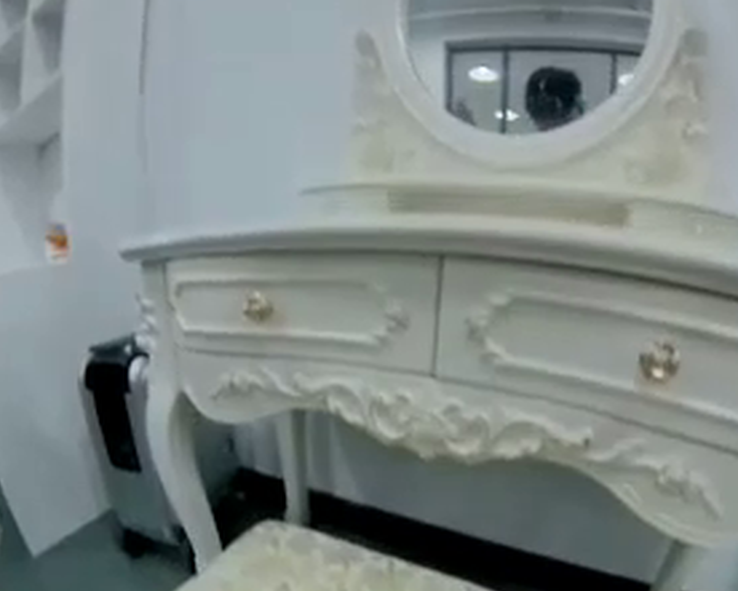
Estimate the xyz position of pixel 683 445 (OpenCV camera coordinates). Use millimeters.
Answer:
(272, 109, 277)

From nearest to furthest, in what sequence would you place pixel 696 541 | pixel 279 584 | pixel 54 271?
pixel 696 541
pixel 279 584
pixel 54 271

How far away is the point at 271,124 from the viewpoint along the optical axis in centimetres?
84.5

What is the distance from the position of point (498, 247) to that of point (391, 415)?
0.665 feet

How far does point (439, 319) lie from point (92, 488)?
118.9 centimetres

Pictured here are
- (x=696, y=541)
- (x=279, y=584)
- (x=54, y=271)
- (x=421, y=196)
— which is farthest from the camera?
(x=54, y=271)

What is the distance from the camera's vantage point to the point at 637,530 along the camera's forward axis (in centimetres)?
63.4

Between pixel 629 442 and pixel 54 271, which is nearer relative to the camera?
pixel 629 442

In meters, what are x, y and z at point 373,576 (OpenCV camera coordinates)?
(0.002, 0.290, 0.353)

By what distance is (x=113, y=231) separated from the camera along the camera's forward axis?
1044 millimetres

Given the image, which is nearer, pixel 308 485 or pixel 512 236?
pixel 512 236

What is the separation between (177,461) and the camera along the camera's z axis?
61.8 centimetres

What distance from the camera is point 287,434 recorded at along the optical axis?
93.4 cm

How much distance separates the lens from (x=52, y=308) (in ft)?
3.04

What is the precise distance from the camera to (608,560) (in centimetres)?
66.1

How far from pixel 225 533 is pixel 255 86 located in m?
1.08

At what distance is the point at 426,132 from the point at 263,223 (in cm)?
37.2

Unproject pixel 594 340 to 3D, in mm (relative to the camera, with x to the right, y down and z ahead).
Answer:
(191, 29, 319)

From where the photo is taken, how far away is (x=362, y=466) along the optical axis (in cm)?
94.7

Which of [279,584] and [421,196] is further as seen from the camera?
[421,196]

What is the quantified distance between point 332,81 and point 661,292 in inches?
27.15

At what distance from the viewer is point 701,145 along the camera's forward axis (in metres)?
0.51

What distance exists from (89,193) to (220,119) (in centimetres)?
40.8
